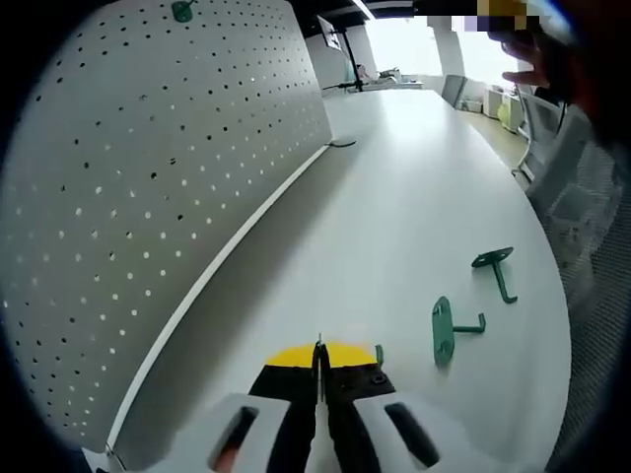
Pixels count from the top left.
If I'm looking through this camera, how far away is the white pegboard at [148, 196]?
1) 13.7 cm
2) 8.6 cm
1) 13.7 cm
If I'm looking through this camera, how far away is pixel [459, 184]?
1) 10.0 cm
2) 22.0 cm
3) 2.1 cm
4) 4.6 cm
2) 22.0 cm
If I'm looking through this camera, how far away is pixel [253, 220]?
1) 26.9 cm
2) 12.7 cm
1) 26.9 cm
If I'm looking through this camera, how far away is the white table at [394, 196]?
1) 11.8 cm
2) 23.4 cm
2) 23.4 cm
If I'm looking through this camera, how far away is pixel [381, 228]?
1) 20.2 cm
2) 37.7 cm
1) 20.2 cm
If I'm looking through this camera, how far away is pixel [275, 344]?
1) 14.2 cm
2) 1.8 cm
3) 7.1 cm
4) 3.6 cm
1) 14.2 cm
